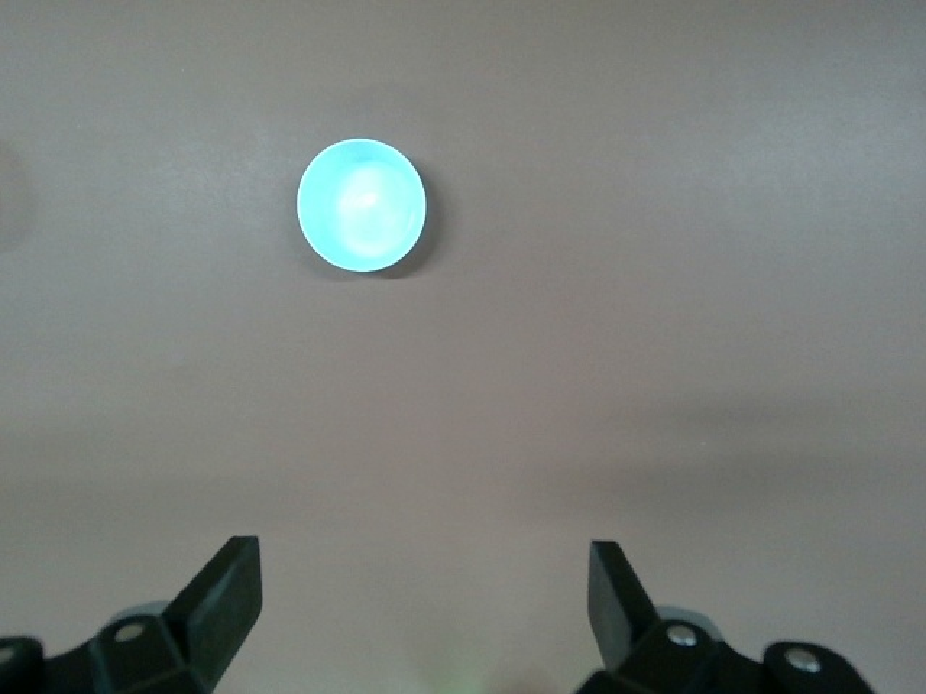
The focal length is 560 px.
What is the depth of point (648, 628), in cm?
11.1
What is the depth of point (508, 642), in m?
0.617
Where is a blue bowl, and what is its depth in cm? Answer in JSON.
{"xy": [363, 203], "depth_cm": 54.7}
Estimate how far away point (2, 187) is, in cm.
56.2
